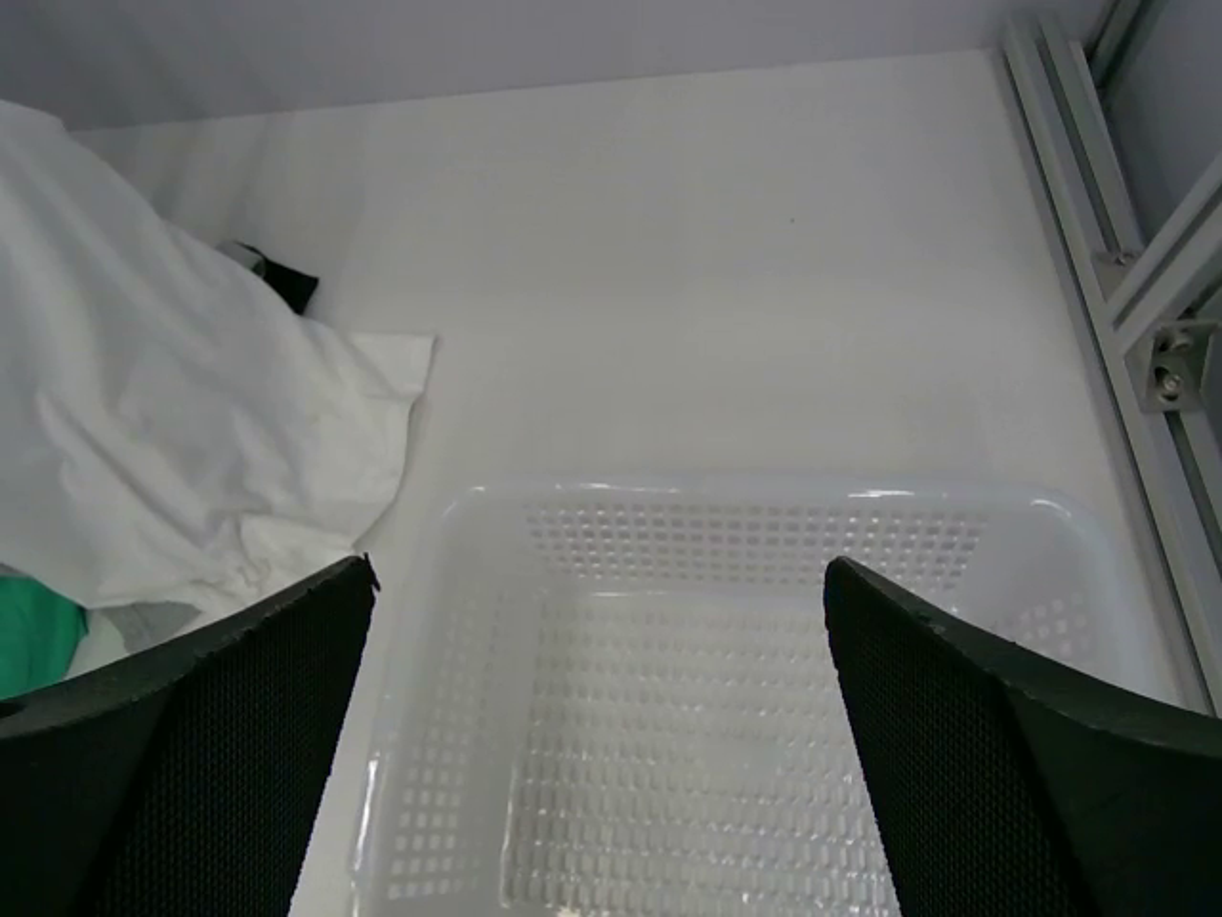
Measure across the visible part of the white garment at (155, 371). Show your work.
Real size: about 26.1 cm
Edge pixels: (36, 576), (223, 256)
Size in pixels = sqrt((223 - 36)^2 + (576 - 256)^2) = 371 px
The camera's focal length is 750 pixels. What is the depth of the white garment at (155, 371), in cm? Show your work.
Depth = focal length * real size / size in pixels = 750 * 26.1 / 371 = 52.8 cm
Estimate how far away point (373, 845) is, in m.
0.34
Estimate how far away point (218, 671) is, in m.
0.09
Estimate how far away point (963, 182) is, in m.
0.58
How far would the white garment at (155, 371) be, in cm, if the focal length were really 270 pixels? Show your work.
Depth = focal length * real size / size in pixels = 270 * 26.1 / 371 = 19.0 cm
